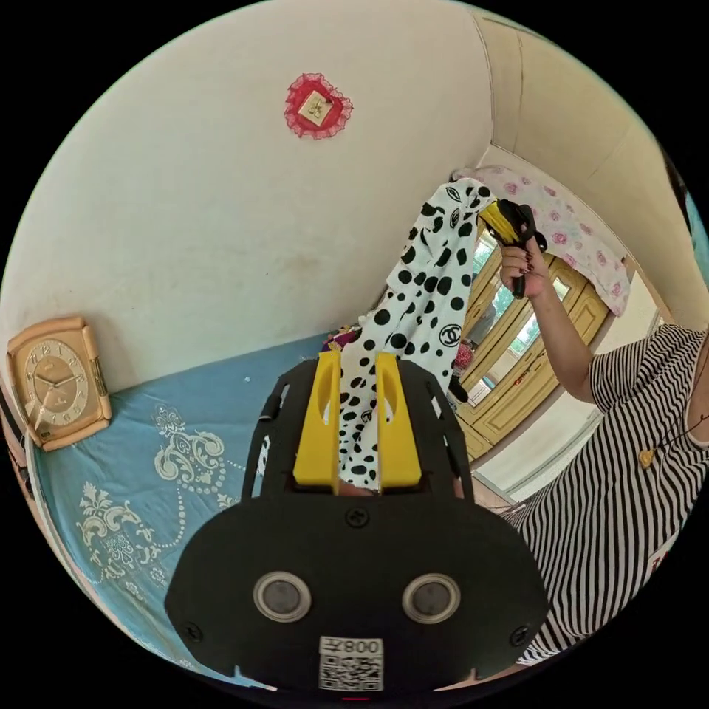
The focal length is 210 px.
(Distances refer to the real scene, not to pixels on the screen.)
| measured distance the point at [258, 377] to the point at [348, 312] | 830 mm |
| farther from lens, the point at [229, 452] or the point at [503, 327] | the point at [503, 327] |
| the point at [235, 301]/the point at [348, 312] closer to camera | the point at [235, 301] |
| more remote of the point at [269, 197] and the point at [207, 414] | the point at [207, 414] |
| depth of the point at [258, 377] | 754 mm |
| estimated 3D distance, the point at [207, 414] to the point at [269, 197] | 675 mm |
